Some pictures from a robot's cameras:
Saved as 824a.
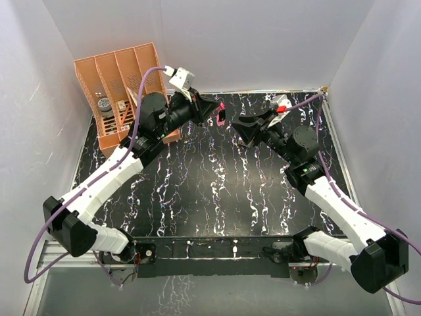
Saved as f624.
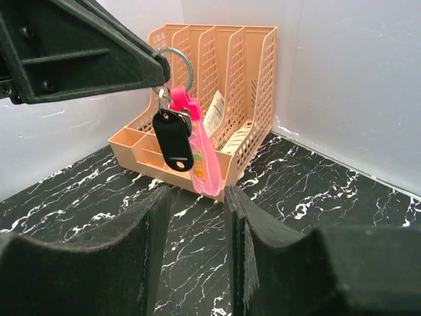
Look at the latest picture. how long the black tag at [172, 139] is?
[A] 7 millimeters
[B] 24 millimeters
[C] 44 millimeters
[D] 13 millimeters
C
